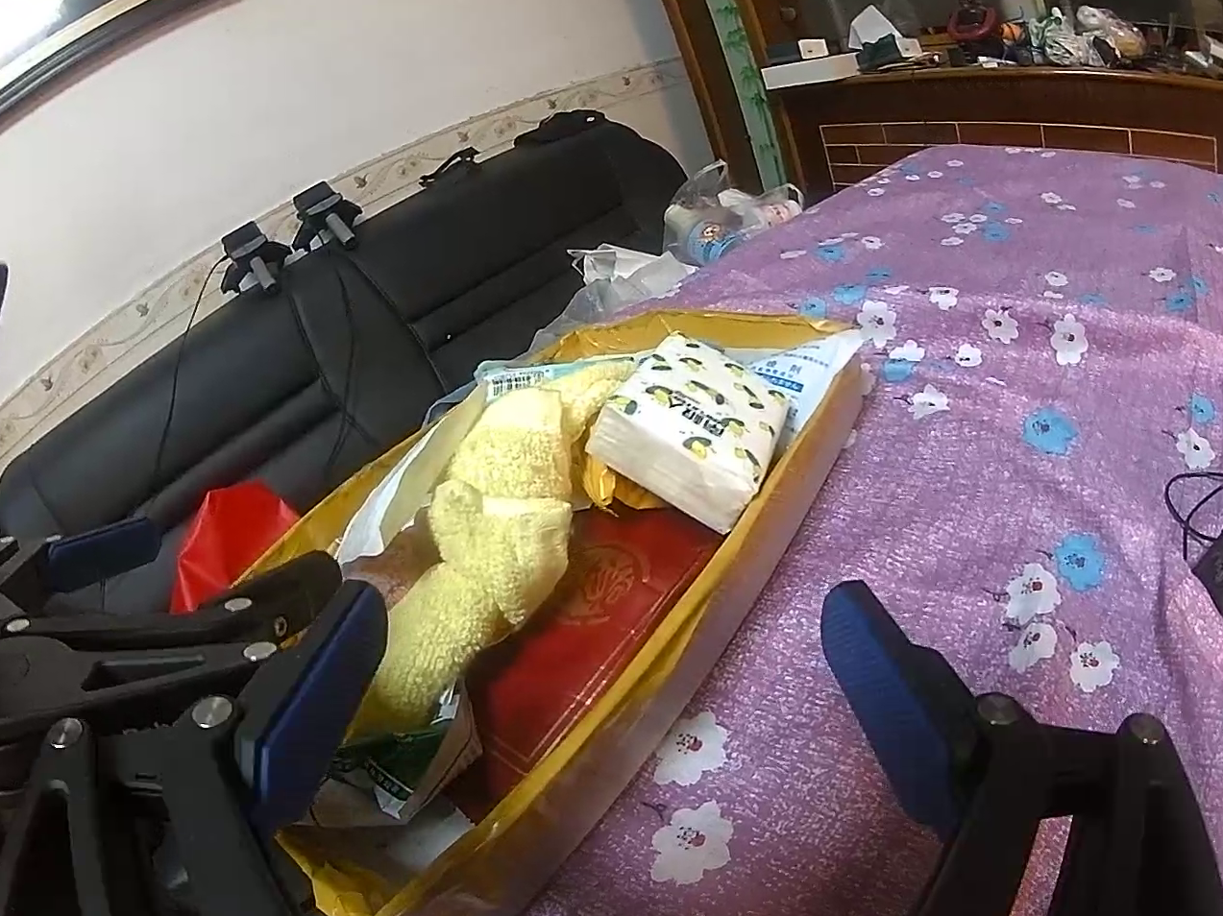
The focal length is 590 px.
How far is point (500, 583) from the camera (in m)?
0.168
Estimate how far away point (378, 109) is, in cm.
123.3
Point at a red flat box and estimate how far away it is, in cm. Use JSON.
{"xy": [599, 638], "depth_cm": 17.6}
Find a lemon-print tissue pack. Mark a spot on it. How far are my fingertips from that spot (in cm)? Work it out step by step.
Where the fingertips would meet: pixel (610, 583), depth ≈ 12.9 cm
Lemon-print tissue pack: pixel (684, 426), depth ≈ 18.5 cm
Forward = object depth − fingertip depth = 18.5 − 12.9 = 5.6 cm
Right of the fingertips ≈ 2.4 cm
Down from the fingertips ≈ -3.5 cm
Total distance = √(forward² + right² + down²) = √(5.6² + 2.4² + (-3.5)²) = 7.0 cm
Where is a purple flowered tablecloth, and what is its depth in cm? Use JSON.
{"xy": [1040, 369], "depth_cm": 24.3}
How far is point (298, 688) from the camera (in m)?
0.074
